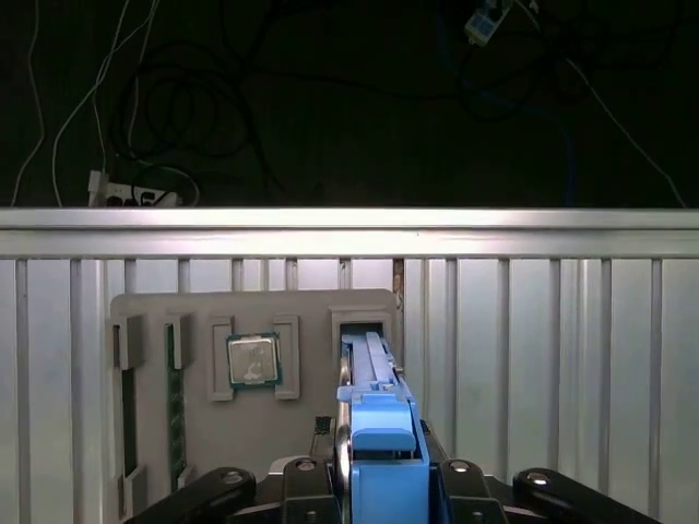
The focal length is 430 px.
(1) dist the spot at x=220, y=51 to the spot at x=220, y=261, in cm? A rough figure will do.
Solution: approx. 104 cm
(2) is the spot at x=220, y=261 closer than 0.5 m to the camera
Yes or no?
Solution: yes
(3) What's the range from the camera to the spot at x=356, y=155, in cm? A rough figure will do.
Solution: approx. 116 cm
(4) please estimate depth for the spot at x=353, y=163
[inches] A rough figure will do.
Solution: approx. 46 in
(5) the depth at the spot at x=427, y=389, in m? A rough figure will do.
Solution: approx. 0.33 m
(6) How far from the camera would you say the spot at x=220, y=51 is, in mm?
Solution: approx. 1147 mm
